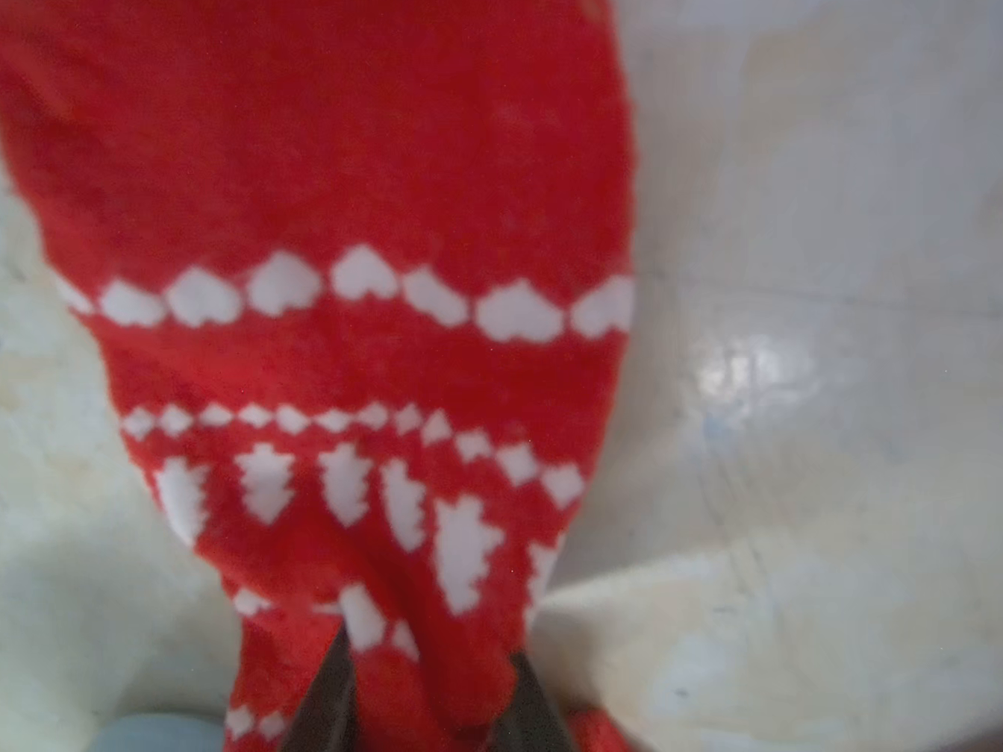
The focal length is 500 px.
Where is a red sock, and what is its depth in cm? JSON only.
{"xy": [310, 128], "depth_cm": 6.4}
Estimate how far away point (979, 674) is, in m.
0.08
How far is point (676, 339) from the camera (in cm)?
6.7
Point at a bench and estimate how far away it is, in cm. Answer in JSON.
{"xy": [886, 167], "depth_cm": 5.4}
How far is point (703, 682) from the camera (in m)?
0.09
